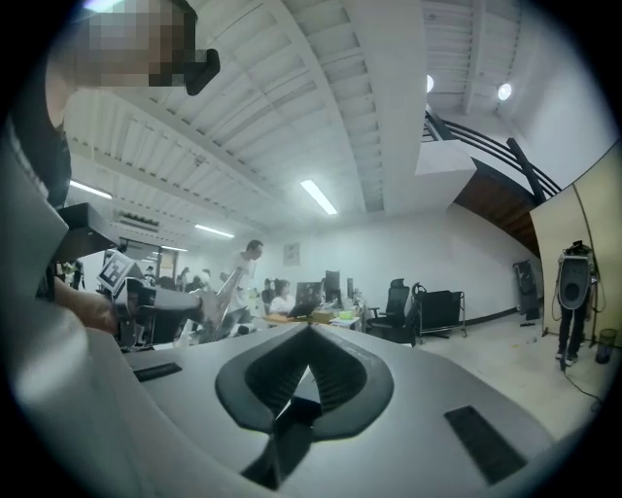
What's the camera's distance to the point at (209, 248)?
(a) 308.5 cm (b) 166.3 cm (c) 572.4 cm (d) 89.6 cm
(c)
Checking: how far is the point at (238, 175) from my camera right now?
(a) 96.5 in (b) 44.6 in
(a)
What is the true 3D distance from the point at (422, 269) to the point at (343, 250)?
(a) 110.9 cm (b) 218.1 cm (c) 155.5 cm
(b)
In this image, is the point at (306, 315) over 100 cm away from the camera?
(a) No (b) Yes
(b)
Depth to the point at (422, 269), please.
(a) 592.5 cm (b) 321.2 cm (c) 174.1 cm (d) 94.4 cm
(b)
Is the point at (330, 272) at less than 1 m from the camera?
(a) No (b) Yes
(a)
